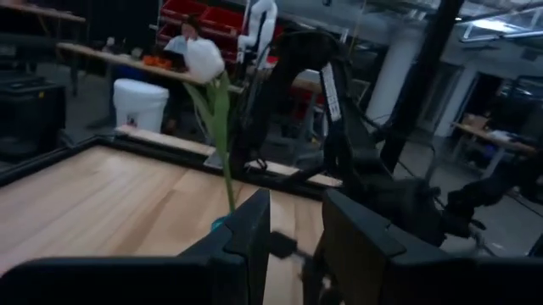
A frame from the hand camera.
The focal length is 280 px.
Shift needed to aim at the pale strip @ (330, 89), excluding any forward motion? Reply in plain English. -> Move 7.8 centimeters right and 0.5 centimeters up to align with the pale strip @ (330, 89).
Distance the end effector must still advance to come level with the pale strip @ (330, 89)? Reply in plain English. -> Around 34.3 centimeters to go.
